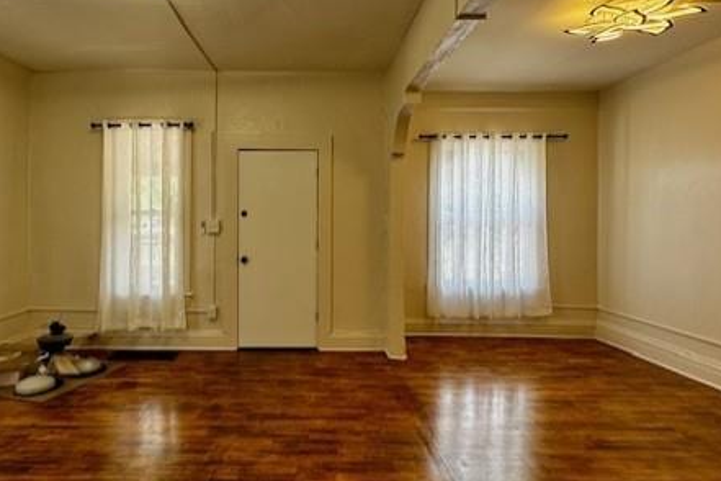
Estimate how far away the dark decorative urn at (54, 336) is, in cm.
394.3
